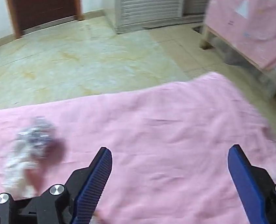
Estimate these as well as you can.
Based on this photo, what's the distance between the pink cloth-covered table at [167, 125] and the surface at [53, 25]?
248 cm
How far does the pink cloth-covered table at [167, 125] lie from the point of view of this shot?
30 cm
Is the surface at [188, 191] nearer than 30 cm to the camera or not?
yep
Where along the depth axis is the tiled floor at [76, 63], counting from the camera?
167 cm
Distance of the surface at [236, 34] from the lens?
133 cm
